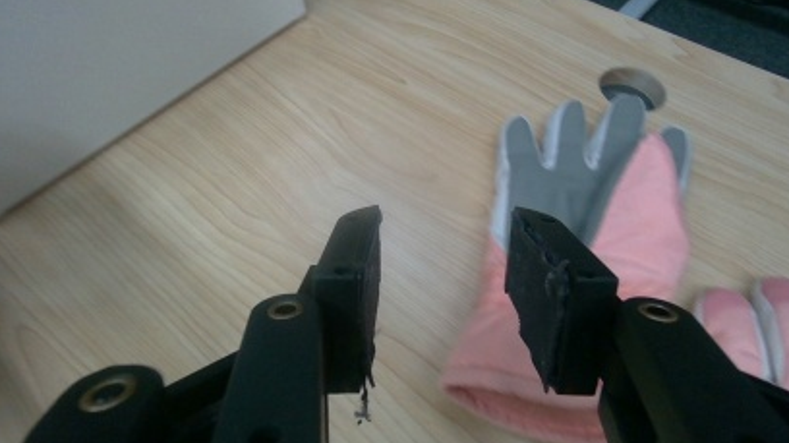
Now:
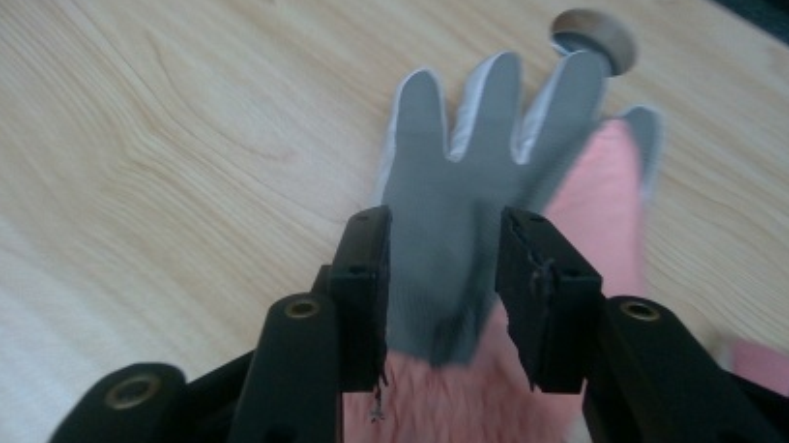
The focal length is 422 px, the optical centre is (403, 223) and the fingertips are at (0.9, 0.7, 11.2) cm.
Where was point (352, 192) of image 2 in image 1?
[479, 197]
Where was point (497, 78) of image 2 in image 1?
[568, 117]
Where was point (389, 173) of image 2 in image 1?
[509, 179]
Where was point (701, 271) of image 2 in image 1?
[735, 238]
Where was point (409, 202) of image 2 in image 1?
[524, 196]
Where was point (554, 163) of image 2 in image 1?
[614, 167]
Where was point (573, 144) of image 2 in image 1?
[624, 154]
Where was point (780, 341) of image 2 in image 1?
out of view
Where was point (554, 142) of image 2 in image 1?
[613, 153]
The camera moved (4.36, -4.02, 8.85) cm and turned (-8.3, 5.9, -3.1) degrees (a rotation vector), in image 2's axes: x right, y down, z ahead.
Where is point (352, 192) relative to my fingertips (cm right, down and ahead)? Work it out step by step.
In image 1: (479, 197)
Lens distortion: small
Corrected for the turn = (479, 197) rotated by (8.3, -5.9, 3.1) degrees = (439, 138)
Disparity in x = 439 − 352 = 87 px
Pixels from centre = 439 − 403 = 36 px
Depth = (focal length × move right − pixels from centre × move ahead) ÷ disparity = (422 × 4.36 − 36 × 8.85) ÷ 87 = (1839.92 − 318.6) ÷ 87 = 1521.32 ÷ 87 = 17.5 cm
Right of the camera = (x − centre x) × depth ÷ focal length = (352 − 403) × 17.5 ÷ 422 = -2.1 cm
Down from the camera = (y − centre y) × depth ÷ focal length = (192 − 223) × 17.5 ÷ 422 = -1.3 cm
From the fingertips = (right, down, depth) − fingertips = (-2.1, -1.3, 17.5) − (0.9, 0.7, 11.2) = (-3.0, -2.0, 6.3) cm
Between the fingers? no
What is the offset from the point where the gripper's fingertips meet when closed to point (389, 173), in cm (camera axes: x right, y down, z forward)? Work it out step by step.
In image 1: (509, 179)
Lens distortion: small
Corrected for the turn = (509, 179) rotated by (8.3, -5.9, 3.1) degrees = (470, 122)
Disparity in x = 470 − 389 = 81 px
Pixels from centre = 470 − 403 = 67 px
Depth = (focal length × move right − pixels from centre × move ahead) ÷ disparity = (422 × 4.36 − 67 × 8.85) ÷ 81 = (1839.92 − 592.95) ÷ 81 = 1246.97 ÷ 81 = 15.4 cm
Right of the camera = (x − centre x) × depth ÷ focal length = (389 − 403) × 15.4 ÷ 422 = -0.5 cm
Down from the camera = (y − centre y) × depth ÷ focal length = (173 − 223) × 15.4 ÷ 422 = -1.8 cm
From the fingertips = (right, down, depth) − fingertips = (-0.5, -1.8, 15.4) − (0.9, 0.7, 11.2) = (-1.4, -2.5, 4.2) cm
Between the fingers? no
